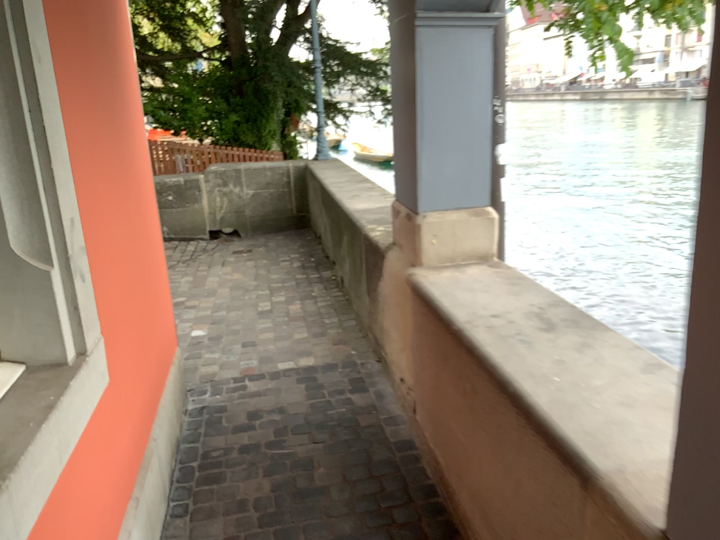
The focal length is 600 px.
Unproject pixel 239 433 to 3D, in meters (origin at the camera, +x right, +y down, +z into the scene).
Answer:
(-0.49, 0.70, 2.60)

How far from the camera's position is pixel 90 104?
181 cm

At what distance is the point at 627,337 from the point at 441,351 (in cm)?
54

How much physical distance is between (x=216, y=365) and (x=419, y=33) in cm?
202

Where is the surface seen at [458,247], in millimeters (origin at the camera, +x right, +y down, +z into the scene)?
(431, -94, 2490)

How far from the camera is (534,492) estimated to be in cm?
131

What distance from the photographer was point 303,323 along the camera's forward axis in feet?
12.8

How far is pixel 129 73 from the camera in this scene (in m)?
2.38

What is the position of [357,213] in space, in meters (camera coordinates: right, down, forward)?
(0.02, -0.34, 3.66)

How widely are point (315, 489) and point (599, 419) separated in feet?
4.05

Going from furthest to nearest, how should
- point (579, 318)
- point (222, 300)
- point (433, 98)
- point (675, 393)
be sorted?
point (222, 300) → point (433, 98) → point (579, 318) → point (675, 393)

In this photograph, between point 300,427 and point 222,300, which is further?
point 222,300

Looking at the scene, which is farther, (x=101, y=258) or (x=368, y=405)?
(x=368, y=405)

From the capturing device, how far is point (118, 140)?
2090mm

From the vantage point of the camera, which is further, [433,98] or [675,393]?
[433,98]

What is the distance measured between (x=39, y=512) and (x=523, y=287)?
5.32ft

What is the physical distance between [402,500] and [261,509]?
1.62ft

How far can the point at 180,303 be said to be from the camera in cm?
446

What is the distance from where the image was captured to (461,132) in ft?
8.04

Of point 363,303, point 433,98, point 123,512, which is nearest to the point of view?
point 123,512

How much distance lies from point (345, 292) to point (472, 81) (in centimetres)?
200

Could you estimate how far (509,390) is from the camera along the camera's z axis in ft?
4.72

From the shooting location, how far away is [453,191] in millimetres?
2480
